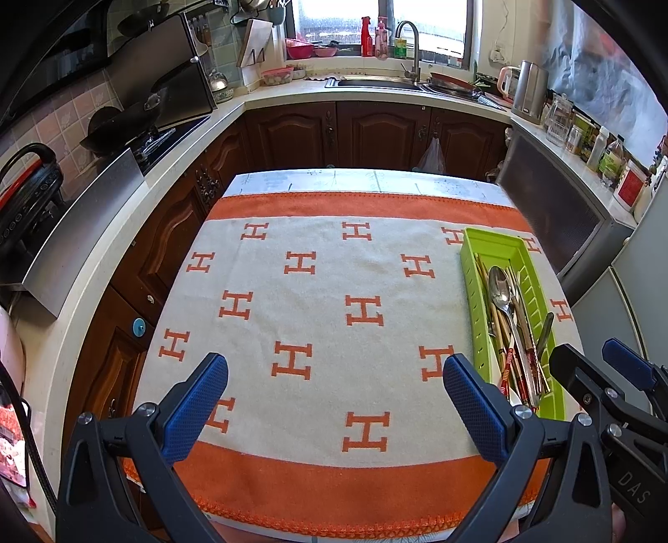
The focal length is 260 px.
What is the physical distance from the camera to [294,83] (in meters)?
0.920

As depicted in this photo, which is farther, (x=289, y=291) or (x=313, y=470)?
(x=289, y=291)

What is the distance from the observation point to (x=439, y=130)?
2.718ft

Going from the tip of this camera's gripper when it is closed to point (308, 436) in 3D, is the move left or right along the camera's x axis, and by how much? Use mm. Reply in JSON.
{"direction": "left", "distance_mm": 25}

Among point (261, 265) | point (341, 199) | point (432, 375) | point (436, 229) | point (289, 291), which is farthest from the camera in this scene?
point (341, 199)

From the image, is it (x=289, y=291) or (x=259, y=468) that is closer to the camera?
(x=259, y=468)

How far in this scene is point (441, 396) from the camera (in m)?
0.256

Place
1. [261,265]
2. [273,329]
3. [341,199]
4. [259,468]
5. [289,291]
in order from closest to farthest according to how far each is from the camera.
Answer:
[259,468]
[273,329]
[289,291]
[261,265]
[341,199]

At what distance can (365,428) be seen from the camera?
0.242m

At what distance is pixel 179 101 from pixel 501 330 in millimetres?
1135

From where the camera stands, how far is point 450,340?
0.297 meters

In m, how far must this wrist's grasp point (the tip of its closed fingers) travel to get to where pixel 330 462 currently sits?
0.175

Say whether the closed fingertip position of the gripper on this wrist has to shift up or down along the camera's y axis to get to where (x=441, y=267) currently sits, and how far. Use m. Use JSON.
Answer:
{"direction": "up", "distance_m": 0.060}

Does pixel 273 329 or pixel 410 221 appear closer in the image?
pixel 273 329

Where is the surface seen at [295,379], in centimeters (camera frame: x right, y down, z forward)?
(-4.2, 10.9, 27.9)

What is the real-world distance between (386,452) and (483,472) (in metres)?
0.122

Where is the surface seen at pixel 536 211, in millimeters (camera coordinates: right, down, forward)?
(732, -257, 680)

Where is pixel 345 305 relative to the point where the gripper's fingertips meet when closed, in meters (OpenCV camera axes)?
(0.018, -0.006, 0.205)

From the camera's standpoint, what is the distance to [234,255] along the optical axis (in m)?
0.399

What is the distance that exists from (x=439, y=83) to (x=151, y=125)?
1169mm

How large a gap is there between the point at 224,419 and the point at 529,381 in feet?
1.204

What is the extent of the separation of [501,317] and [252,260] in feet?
1.241

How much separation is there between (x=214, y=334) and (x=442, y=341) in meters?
0.297

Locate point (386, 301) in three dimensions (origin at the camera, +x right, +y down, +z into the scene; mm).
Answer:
(72, 24, 336)

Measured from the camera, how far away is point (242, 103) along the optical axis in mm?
742

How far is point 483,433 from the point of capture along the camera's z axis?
67 millimetres

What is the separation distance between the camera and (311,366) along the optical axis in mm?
288
